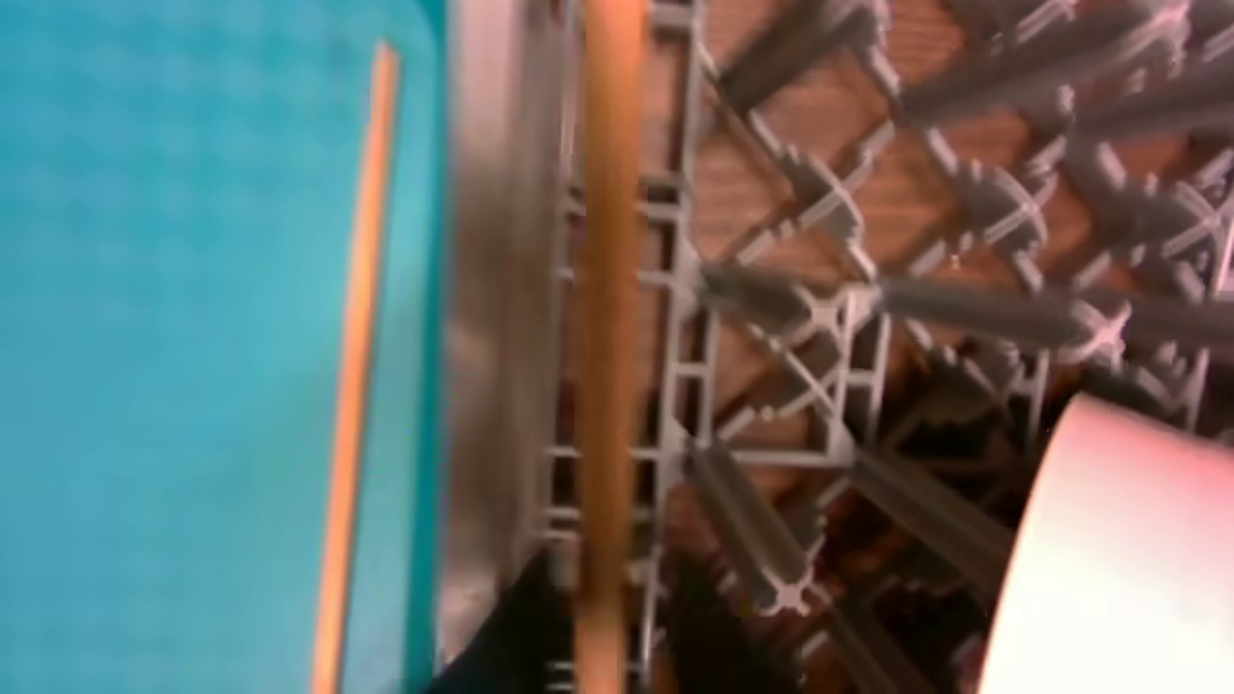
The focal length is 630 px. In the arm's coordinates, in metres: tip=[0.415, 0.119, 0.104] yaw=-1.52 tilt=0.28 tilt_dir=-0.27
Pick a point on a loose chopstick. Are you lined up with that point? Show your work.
Loose chopstick: at (357, 347)
Spot straight below the gripper: (583, 405)
Error right in the picture ≈ -0.068 m
Error up in the picture ≈ 0.018 m
Picture right, in the arm's axes = (cos(yaw), sin(yaw)) = (cos(-1.52), sin(-1.52)) = (0.051, -0.999)
Picture up, in the arm's axes = (-sin(yaw), cos(yaw)) = (0.999, 0.051)
Move = error right * picture right + error up * picture up = -0.068 * (0.051, -0.999) + 0.018 * (0.999, 0.051) = (0.015, 0.069) m
Goal = tip + move = (0.415, 0.119) + (0.015, 0.069) = (0.430, 0.188) m
Distance to move = sqrt(0.015^2 + 0.069^2) = 0.071 m
Lined up (within 0.02 m)? 0.071 >= 0.02, so no
